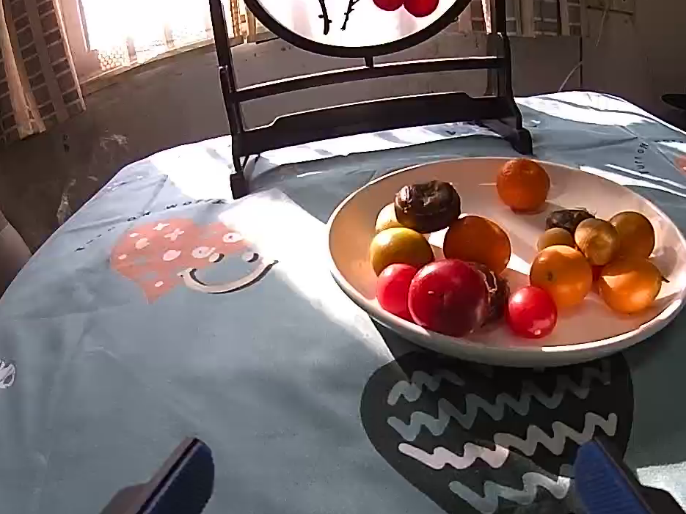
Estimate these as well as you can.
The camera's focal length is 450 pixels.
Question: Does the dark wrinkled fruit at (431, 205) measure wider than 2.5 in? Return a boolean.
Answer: false

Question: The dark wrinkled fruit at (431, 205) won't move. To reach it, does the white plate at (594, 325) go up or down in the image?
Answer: up

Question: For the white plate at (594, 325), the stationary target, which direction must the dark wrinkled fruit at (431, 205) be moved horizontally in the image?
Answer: right

